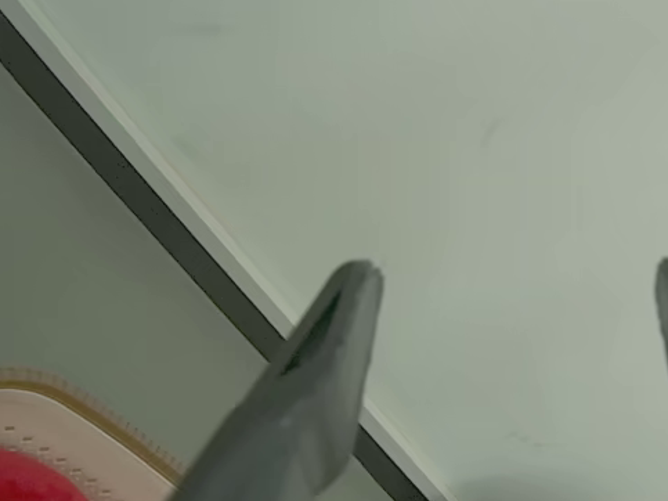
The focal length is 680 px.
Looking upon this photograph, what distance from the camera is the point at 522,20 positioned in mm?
541

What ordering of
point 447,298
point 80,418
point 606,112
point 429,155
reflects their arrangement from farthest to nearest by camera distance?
point 447,298 > point 429,155 > point 606,112 > point 80,418

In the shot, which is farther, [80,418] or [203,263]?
[203,263]

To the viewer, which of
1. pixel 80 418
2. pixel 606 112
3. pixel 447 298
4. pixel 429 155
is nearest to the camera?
pixel 80 418

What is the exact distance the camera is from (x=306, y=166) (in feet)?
2.224

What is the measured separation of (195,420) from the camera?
0.720 metres

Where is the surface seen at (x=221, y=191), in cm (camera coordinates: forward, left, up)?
(72.3, 10.9, 6.0)

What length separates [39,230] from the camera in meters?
0.675

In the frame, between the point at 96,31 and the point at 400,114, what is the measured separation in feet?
0.936

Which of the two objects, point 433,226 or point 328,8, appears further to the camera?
point 433,226

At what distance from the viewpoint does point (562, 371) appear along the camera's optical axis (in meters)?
0.720

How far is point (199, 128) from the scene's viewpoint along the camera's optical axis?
2.262ft

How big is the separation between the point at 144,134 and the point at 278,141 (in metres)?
0.135

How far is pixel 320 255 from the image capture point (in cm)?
72.9

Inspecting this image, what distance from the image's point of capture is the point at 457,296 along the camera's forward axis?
70.8 centimetres

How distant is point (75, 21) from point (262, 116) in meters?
0.184

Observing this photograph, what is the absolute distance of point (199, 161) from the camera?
71.1cm

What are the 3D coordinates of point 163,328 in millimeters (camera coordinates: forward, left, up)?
(737, 165, -78)

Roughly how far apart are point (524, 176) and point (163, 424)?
41.3cm

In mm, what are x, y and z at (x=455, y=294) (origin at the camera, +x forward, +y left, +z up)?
(706, -127, -47)

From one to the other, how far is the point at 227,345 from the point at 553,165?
0.413 meters

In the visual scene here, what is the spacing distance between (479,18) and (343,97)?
145 mm

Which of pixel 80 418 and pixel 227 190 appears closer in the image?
pixel 80 418
